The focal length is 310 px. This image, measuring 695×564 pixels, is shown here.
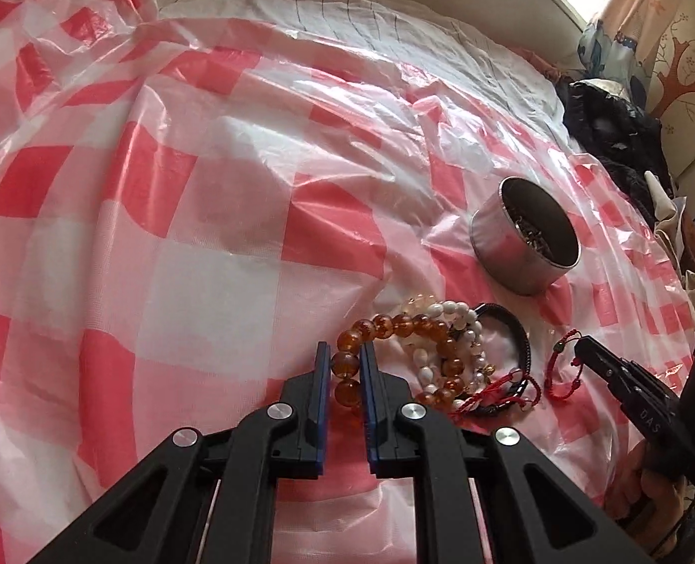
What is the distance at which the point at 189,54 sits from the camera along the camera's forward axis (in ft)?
0.517

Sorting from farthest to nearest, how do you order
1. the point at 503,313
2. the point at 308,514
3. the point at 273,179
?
the point at 503,313 → the point at 273,179 → the point at 308,514

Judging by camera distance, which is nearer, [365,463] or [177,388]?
[177,388]

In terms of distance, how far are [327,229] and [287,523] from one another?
0.139 m

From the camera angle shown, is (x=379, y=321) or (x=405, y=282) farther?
(x=405, y=282)

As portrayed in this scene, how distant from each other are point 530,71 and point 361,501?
1158 millimetres

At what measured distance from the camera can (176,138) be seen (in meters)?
0.140

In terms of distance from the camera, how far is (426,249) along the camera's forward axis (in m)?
0.210

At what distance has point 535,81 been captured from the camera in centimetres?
69.5

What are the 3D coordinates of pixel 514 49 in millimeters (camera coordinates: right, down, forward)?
(624, -853, 769)

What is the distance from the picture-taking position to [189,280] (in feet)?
0.402

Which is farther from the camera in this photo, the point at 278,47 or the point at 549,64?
the point at 549,64

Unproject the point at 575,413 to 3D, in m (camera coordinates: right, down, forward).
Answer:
(0.194, 0.112, 0.191)

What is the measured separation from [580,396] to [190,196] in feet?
1.077

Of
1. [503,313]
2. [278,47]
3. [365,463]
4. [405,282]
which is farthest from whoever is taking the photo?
[278,47]

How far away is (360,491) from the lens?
0.116 meters

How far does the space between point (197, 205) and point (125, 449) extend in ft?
0.376

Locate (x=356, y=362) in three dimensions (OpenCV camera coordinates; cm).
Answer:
(0.3, 3.1, 11.8)

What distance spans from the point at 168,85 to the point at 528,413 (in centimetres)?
32.8

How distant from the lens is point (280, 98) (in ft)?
0.587

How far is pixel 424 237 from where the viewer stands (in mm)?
218

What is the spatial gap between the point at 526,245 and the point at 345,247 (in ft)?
0.461

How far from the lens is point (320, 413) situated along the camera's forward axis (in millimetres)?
81
